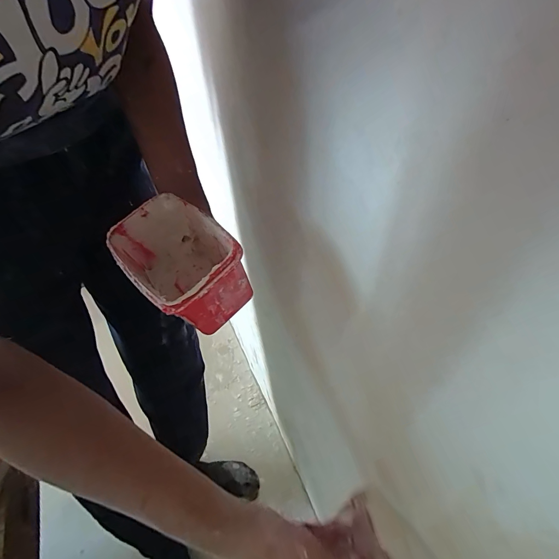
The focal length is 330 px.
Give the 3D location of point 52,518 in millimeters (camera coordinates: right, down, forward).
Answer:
(-544, 571, 788)

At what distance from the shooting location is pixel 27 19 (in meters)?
0.200

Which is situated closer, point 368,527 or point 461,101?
point 461,101

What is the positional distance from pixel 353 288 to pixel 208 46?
0.449 meters

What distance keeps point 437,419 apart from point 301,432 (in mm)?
557

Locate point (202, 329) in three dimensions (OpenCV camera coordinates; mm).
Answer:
(-83, 53, 355)

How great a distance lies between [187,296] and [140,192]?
305mm

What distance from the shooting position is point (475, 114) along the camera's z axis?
0.510 ft

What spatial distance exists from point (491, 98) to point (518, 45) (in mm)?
21

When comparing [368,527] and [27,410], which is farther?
[368,527]

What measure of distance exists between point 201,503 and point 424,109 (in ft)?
1.133

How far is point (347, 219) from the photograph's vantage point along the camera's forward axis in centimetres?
27.9

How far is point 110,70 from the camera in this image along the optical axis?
327mm

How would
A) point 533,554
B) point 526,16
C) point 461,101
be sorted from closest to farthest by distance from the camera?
point 526,16 → point 461,101 → point 533,554

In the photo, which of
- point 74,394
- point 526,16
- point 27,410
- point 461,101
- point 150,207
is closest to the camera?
point 526,16

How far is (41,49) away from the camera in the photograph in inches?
8.86

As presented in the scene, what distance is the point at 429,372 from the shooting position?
23.9 centimetres

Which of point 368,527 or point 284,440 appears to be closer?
point 368,527

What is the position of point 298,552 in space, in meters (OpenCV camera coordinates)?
(0.016, 0.229, 0.275)

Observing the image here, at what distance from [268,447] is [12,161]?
3.089ft

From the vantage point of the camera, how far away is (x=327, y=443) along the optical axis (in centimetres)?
56.8

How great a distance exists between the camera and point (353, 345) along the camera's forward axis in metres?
0.337

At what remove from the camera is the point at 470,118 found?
6.23 inches
